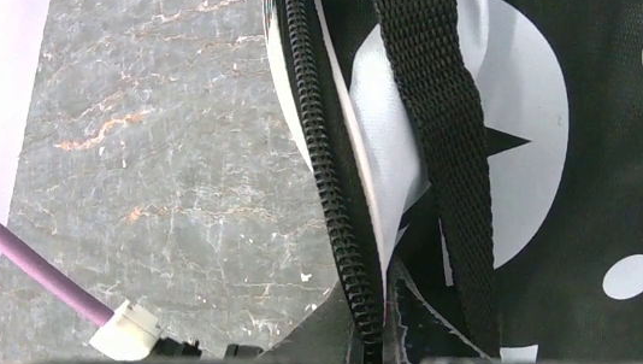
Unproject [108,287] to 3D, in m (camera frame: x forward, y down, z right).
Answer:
(0.563, 0.110, -0.219)

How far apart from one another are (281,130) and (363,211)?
1.087 ft

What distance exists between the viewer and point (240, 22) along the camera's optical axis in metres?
0.473

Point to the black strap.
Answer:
(428, 62)

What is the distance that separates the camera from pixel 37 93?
2.289 feet

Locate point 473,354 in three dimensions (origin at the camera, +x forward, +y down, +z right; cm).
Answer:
(7.7, 2.7, 2.3)

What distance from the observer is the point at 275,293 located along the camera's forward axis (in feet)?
1.371

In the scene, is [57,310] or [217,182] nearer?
[217,182]

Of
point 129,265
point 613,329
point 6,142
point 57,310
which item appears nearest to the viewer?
point 613,329

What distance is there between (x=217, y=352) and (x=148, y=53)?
307mm

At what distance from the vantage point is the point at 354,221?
10.3 centimetres

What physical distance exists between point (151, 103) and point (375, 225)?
482 mm

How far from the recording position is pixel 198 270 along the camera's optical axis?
478mm

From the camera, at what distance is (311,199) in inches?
15.93

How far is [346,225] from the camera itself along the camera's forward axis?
10.2 centimetres

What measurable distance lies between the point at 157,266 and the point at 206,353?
4.91 inches

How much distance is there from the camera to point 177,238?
19.67 inches

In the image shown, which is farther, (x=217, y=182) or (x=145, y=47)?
(x=145, y=47)
